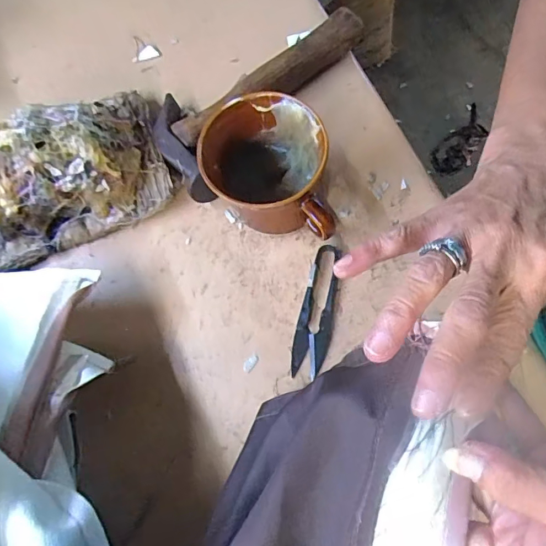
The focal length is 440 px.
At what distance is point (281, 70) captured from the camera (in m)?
0.37

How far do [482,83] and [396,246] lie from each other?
128.8 centimetres

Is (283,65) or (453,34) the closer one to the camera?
(283,65)

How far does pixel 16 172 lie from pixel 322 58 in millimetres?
246

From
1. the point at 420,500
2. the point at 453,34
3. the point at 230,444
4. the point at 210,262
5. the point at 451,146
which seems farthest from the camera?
the point at 453,34

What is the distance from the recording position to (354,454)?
0.642 ft

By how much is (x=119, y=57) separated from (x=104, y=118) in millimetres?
110

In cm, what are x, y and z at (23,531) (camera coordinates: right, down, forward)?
(-11.6, 12.4, 23.3)

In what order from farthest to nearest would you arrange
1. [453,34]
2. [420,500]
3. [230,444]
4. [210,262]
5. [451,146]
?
[453,34] → [451,146] → [210,262] → [230,444] → [420,500]

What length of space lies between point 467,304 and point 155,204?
27.3 centimetres

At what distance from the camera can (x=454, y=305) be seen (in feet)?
0.55

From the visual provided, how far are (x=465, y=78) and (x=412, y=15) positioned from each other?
27.2 centimetres

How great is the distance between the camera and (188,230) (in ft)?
1.22

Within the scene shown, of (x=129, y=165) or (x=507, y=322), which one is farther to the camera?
(x=129, y=165)

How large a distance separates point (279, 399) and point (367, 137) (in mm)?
223

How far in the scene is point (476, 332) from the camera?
160 mm

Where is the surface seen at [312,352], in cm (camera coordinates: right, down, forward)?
(3.1, 5.8, 31.8)

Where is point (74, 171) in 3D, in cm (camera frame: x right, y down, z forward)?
(-13.7, -7.2, 35.0)

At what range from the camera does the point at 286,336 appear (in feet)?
1.07

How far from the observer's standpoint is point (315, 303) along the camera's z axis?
0.33 m

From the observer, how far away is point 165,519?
30.4cm

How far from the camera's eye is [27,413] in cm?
29.0

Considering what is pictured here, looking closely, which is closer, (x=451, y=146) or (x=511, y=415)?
(x=511, y=415)
